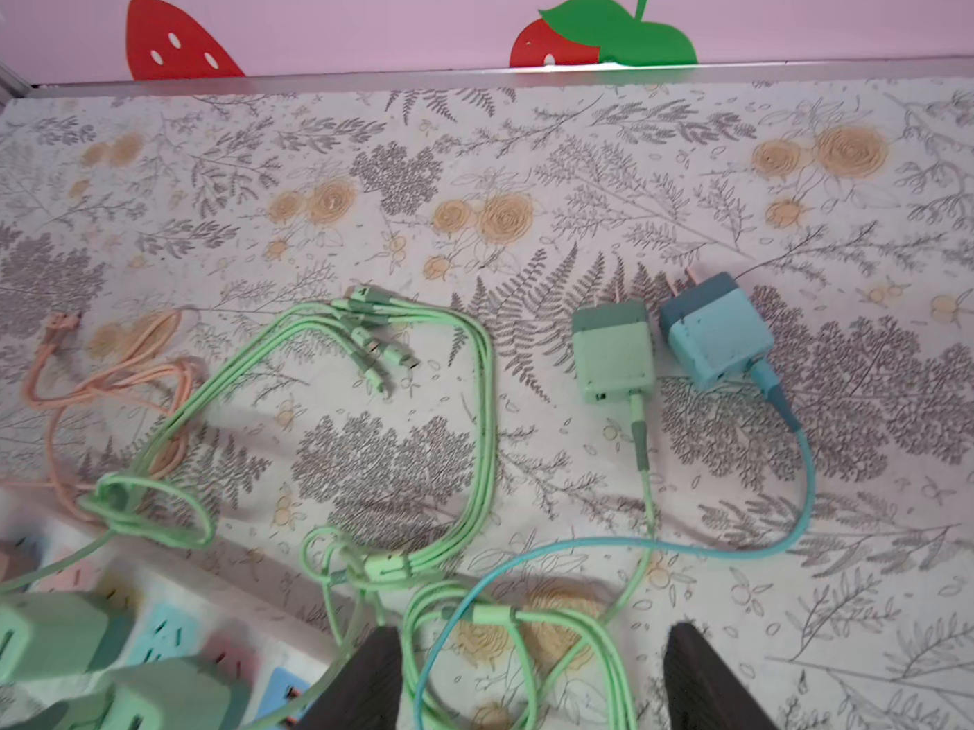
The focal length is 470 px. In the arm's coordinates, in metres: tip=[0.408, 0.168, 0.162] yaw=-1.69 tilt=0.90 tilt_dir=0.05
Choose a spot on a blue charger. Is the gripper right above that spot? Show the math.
Blue charger: pixel (715, 334)
Spot straight below the gripper: (588, 627)
Gap right in the picture ≈ 0.073 m
Gap up in the picture ≈ 0.125 m
Picture right, in the arm's axes = (cos(yaw), sin(yaw)) = (cos(-1.69), sin(-1.69)) = (-0.119, -0.993)
Picture up, in the arm's axes = (-sin(yaw), cos(yaw)) = (0.993, -0.119)
Move = gap right × picture right + gap up × picture up = 0.073 × (-0.119, -0.993) + 0.125 × (0.993, -0.119) = (0.115, -0.087) m
New position = tip + move = (0.408, 0.168) + (0.115, -0.087) = (0.523, 0.081) m
Length of the move = √(0.115² + (-0.087)²) = 0.144 m
Lined up (within 0.02 m)? 0.144 ≥ 0.02, so no
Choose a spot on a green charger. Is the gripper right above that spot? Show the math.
Green charger: pixel (615, 351)
Spot straight below the gripper: (588, 627)
Gap right in the picture ≈ 0.022 m
Gap up in the picture ≈ 0.121 m
Picture right, in the arm's axes = (cos(yaw), sin(yaw)) = (cos(-1.69), sin(-1.69)) = (-0.119, -0.993)
Picture up, in the arm's axes = (-sin(yaw), cos(yaw)) = (0.993, -0.119)
Move = gap right × picture right + gap up × picture up = 0.022 × (-0.119, -0.993) + 0.121 × (0.993, -0.119) = (0.118, -0.036) m
New position = tip + move = (0.408, 0.168) + (0.118, -0.036) = (0.526, 0.132) m
Length of the move = √(0.118² + (-0.036)²) = 0.123 m
Lined up (within 0.02 m)? 0.123 ≥ 0.02, so no
